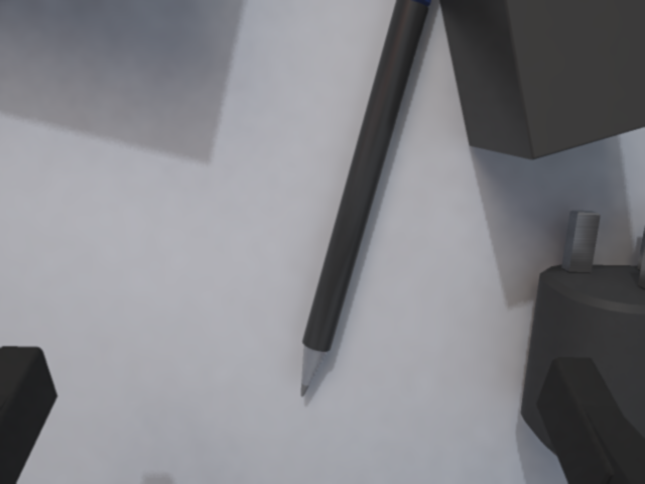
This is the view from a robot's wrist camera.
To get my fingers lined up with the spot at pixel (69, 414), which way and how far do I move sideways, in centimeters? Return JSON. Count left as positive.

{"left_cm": 6.6}

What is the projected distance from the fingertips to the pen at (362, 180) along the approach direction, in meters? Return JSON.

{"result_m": 0.050}

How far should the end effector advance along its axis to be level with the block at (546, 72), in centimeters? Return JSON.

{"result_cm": 3.4}

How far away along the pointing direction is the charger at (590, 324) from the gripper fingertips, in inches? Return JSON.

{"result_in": 0.9}

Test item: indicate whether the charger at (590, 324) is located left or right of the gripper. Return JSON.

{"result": "right"}

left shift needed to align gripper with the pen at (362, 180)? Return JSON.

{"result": false}

